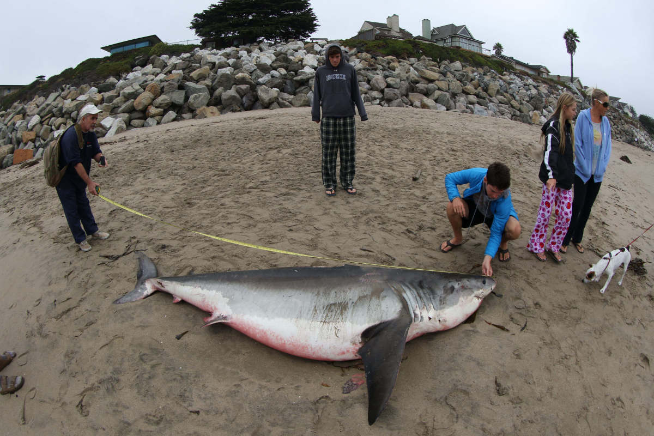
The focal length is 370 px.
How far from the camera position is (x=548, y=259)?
3.98 meters

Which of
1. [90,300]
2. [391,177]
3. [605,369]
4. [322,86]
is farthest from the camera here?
[391,177]

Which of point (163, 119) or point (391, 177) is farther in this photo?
point (163, 119)

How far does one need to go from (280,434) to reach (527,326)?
7.05ft

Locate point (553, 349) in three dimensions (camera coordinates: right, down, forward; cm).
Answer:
(177, 103, 292)

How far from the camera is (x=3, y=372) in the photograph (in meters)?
2.93

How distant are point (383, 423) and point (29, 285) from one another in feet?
12.8

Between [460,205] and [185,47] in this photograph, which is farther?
[185,47]

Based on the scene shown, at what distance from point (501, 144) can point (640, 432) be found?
6856mm

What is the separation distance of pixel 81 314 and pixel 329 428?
8.14ft

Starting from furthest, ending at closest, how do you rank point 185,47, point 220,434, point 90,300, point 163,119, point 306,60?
point 185,47, point 306,60, point 163,119, point 90,300, point 220,434

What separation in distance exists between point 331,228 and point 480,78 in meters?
17.0

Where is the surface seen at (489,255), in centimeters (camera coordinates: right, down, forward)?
(150, 35, 346)

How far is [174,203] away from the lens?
5438 millimetres

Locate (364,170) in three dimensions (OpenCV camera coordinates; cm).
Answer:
(63, -81, 633)

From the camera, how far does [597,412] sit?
2537mm

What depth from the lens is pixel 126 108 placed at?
40.8ft

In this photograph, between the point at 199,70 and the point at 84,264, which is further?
the point at 199,70

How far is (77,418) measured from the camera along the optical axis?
99.3 inches

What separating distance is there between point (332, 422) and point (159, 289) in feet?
6.60

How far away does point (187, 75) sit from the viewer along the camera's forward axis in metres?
13.9

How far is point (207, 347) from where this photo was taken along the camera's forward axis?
294 centimetres

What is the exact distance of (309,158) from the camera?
6918 millimetres
